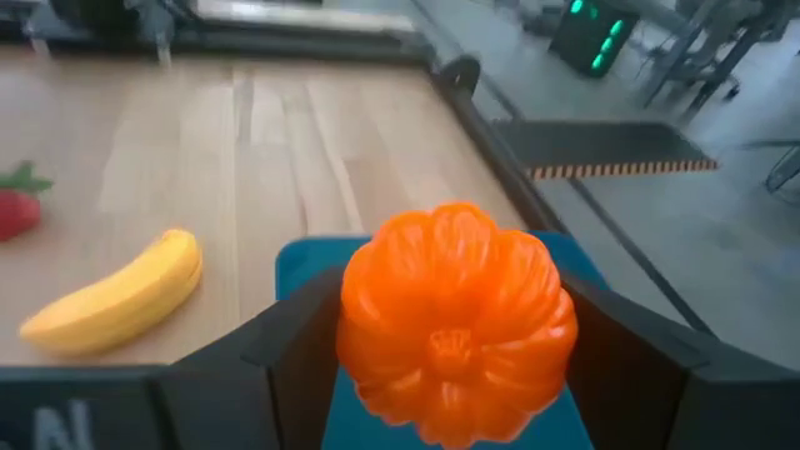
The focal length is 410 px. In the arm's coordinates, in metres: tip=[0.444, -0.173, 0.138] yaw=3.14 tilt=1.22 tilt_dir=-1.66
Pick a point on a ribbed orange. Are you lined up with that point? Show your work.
Ribbed orange: pixel (456, 318)
Where the gripper would land if it went straight down: (439, 292)
Error right in the image ≈ -0.003 m
Error up in the image ≈ -0.022 m
Image right, in the arm's axes = (cos(yaw), sin(yaw)) = (cos(3.14), sin(3.14)) = (-1.000, 0.002)
Image up, in the arm's axes = (-sin(yaw), cos(yaw)) = (-0.002, -1.000)
Move = error right × image right + error up × image up = -0.003 × (-1.000, 0.002) + (-0.022) × (-0.002, -1.000) = (0.003, 0.022) m
New position = tip + move = (0.444, -0.173) + (0.003, 0.022) = (0.447, -0.151) m
Distance to move = √(0.003² + 0.022²) = 0.022 m
Lined up (within 0.02 m)? 0.022 ≥ 0.02, so no
